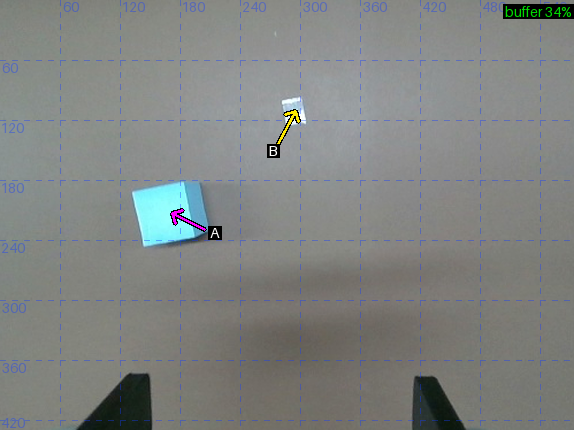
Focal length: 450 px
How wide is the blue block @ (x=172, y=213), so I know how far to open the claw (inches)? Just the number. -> 2.9
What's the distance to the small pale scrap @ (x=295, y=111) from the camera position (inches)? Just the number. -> 21.0
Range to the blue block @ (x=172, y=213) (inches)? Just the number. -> 19.4
